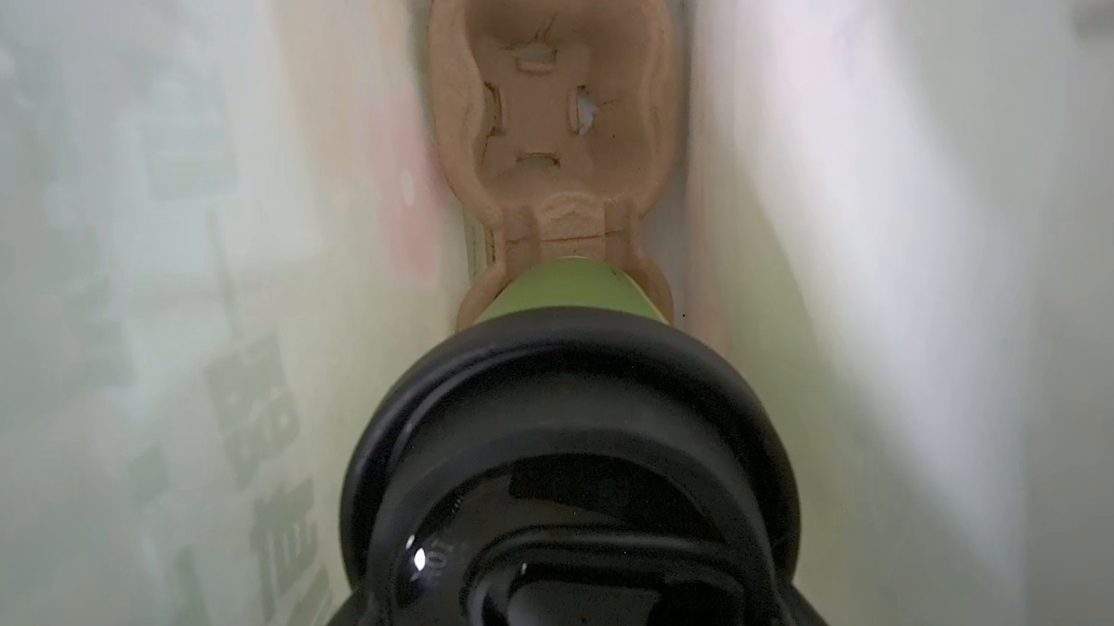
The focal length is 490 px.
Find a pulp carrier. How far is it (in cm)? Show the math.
Location: (555, 22)
Endpoints: (433, 133), (681, 123)
Apparent size = √((681 - 433)² + (133 - 123)²) = 248 px
Actual size ≈ 9.3 cm
Distance from the camera = focal length · actual size / apparent size = 490 · 9.3 / 248 = 18.4 cm
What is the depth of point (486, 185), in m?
0.193
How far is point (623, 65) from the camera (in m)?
0.189
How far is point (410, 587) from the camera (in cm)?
7.3
